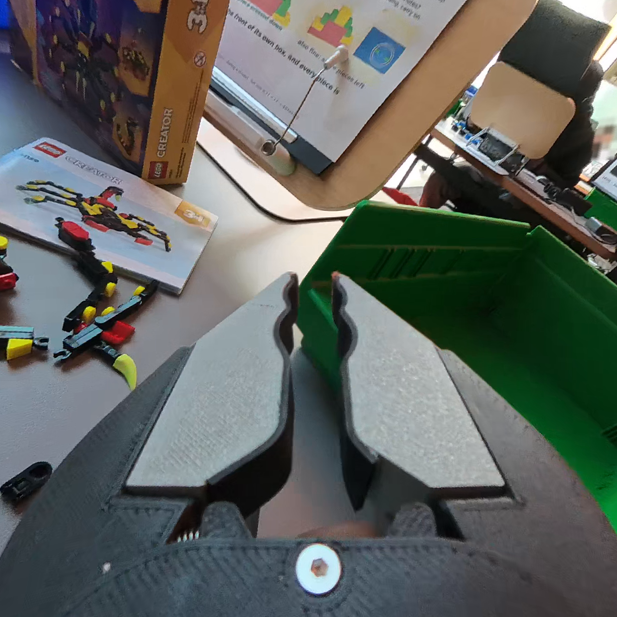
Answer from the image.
In this image, the depth of pixel (369, 19) is roughly 28 cm.
The z-distance from the camera to pixel (47, 67) is 32 cm.
The depth of pixel (268, 289) is 12 cm.
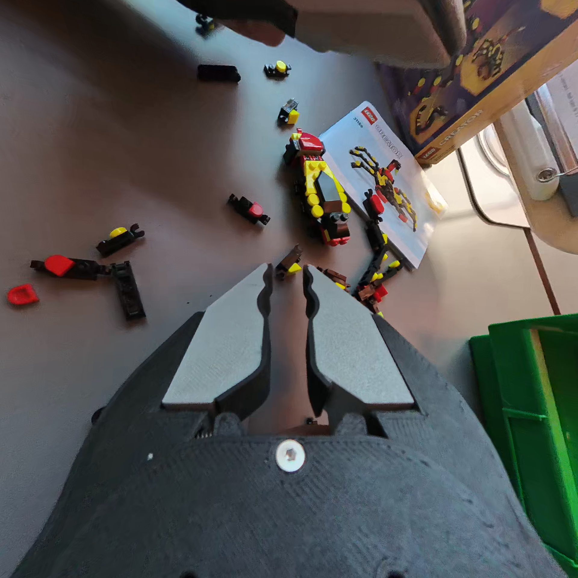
In this image, the depth of pixel (491, 119) is roughly 21 cm.
The z-distance from the camera to pixel (29, 195) is 11 cm.
The depth of pixel (436, 411) is 6 cm.
